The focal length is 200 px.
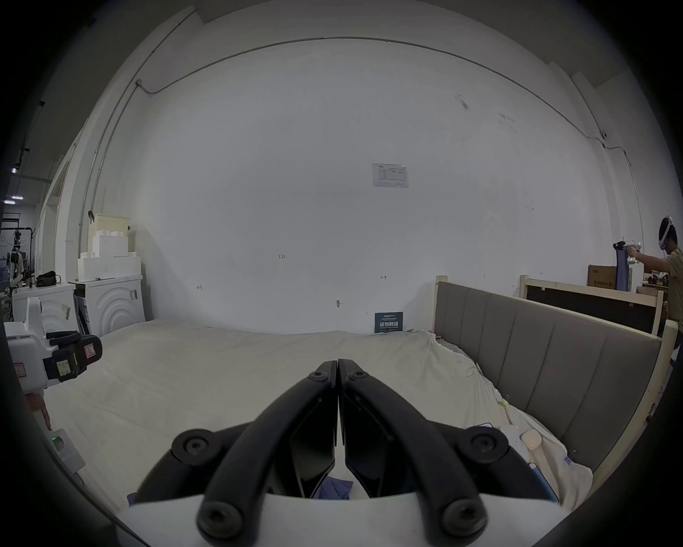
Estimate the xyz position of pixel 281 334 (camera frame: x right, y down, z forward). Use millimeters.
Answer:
(-384, 379, 1205)

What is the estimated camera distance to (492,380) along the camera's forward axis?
50.2cm

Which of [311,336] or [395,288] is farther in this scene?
[395,288]

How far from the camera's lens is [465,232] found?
3.808 feet

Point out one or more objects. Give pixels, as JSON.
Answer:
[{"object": "shirt", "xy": [333, 488]}]

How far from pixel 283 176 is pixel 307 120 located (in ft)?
1.493

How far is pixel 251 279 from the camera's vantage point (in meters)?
1.189

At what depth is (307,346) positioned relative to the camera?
958 millimetres

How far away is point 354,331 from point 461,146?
1.503 m

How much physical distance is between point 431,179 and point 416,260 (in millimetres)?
545

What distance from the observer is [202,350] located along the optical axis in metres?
0.781

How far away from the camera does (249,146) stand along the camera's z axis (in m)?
1.129

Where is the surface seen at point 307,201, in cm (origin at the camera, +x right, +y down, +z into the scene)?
(-21.0, -43.9, 115.9)

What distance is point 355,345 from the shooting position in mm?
966

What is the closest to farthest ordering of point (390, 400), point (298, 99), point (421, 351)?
point (390, 400) < point (421, 351) < point (298, 99)

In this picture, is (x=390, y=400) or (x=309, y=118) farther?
(x=309, y=118)

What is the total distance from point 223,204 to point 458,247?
5.188 feet

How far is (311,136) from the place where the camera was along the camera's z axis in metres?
1.125
